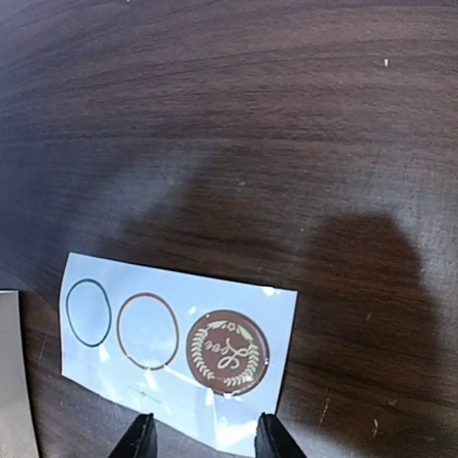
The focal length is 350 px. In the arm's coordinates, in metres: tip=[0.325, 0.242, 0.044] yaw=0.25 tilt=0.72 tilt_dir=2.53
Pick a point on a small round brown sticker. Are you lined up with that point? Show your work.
Small round brown sticker: at (226, 342)
Spot straight below the gripper: (248, 401)
Gap right in the image: about -0.008 m
Gap up in the image: about 0.022 m
Image right, in the arm's axes = (cos(yaw), sin(yaw)) = (cos(0.25), sin(0.25)) = (0.969, 0.247)
Image up, in the arm's axes = (-sin(yaw), cos(yaw)) = (-0.247, 0.969)
Move = gap right * image right + gap up * image up = -0.008 * (0.969, 0.247) + 0.022 * (-0.247, 0.969) = (-0.013, 0.019) m
Target = tip + move = (0.325, 0.242) + (-0.013, 0.019) = (0.312, 0.261) m
Distance to move = sqrt((-0.013)^2 + 0.019^2) = 0.023 m
Lined up (within 0.02 m)? 0.023 >= 0.02, so no
